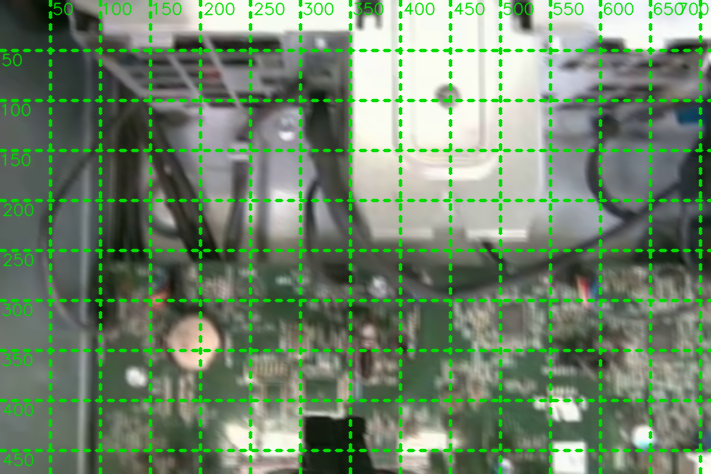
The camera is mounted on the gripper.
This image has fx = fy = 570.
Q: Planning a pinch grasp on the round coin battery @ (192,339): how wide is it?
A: around 0.8 in
